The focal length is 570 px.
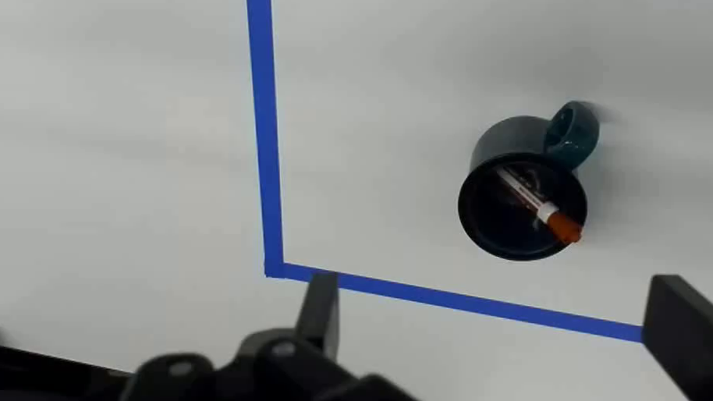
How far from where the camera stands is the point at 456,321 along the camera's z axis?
661mm

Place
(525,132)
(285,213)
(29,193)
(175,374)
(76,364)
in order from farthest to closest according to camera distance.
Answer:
1. (76,364)
2. (29,193)
3. (285,213)
4. (525,132)
5. (175,374)

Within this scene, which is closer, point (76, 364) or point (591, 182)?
point (591, 182)

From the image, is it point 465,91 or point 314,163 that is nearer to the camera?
point 465,91

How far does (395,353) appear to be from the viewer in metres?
0.71

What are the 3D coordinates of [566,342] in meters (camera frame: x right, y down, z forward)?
(0.239, 0.161, 0.633)

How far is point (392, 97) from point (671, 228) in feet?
0.96

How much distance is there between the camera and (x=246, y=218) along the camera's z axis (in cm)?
66.3

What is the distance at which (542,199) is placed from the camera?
1.524 feet

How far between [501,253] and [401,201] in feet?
0.47

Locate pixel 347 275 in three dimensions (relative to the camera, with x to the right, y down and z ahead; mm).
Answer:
(-10, 88, 668)

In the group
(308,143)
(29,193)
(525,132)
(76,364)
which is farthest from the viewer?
(76,364)

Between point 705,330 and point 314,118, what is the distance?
476 mm

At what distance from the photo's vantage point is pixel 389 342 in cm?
70.7

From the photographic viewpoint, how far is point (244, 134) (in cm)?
60.5

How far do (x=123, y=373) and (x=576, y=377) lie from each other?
26.62 inches

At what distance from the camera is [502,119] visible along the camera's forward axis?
0.52 meters

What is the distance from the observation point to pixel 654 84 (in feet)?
1.55

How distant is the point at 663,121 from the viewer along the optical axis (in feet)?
1.59

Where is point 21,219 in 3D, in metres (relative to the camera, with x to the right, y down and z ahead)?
(-0.435, 0.026, 0.766)

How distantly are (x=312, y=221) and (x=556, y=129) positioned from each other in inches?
11.12

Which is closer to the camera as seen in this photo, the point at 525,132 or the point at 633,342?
the point at 525,132

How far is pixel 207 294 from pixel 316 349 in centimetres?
66.4
